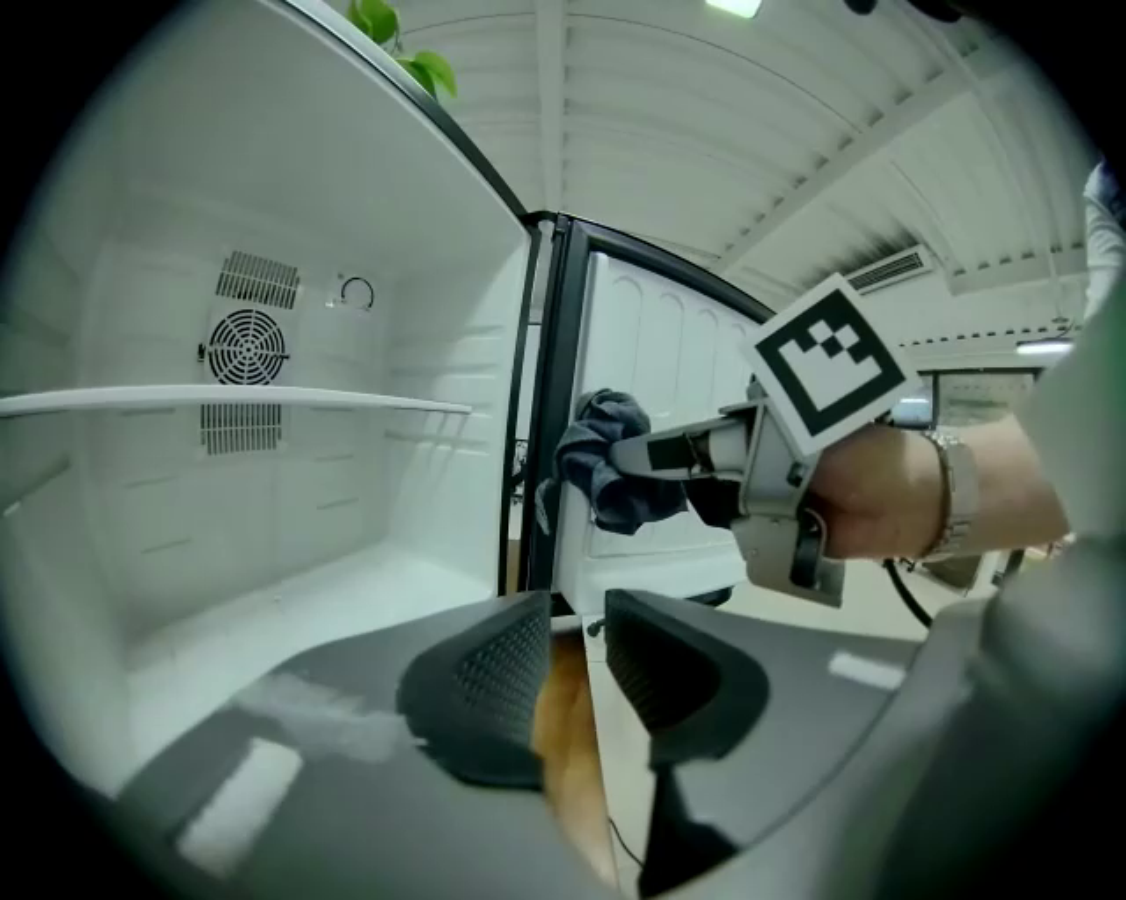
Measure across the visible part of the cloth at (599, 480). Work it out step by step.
Actual size ≈ 10.3 cm
Opposite edges: (572, 422), (624, 534)
Size in pixels = √((624 − 572)² + (534 − 422)²) = 123 px
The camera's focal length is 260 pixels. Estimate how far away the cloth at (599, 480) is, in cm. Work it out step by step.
Distance = focal length × actual size ÷ size in pixels = 260 × 10.3 ÷ 123 = 21.8 cm
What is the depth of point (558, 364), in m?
0.243
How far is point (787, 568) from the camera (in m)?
0.116
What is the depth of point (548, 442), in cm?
25.4
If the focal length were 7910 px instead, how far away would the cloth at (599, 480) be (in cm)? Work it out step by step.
Distance = focal length × actual size ÷ size in pixels = 7910 × 10.3 ÷ 123 = 662.4 cm
